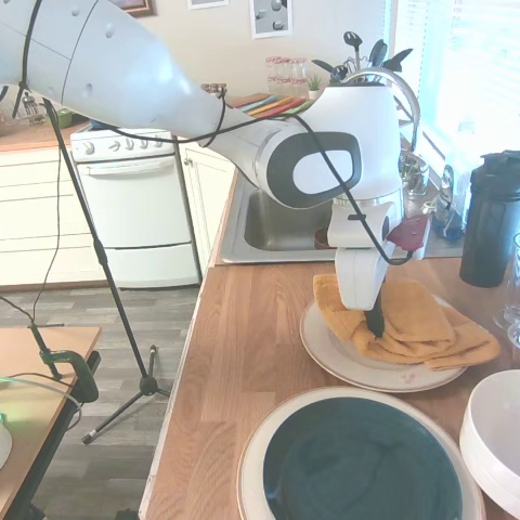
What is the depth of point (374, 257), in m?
0.491
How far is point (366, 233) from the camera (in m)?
0.485
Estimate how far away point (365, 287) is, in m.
0.498
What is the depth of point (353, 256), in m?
0.499
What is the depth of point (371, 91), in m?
0.462
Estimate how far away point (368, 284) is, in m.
0.495
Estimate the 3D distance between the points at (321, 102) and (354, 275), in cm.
20.3
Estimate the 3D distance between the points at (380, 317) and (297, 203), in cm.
23.7
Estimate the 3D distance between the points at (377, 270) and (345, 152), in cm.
16.3
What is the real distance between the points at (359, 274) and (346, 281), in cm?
1.8
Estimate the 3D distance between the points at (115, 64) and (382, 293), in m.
0.450
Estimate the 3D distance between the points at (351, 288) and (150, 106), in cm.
30.4
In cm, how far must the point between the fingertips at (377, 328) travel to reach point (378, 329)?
1.4
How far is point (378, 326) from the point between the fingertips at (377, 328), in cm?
1.9
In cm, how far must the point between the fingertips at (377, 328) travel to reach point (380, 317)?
3.7
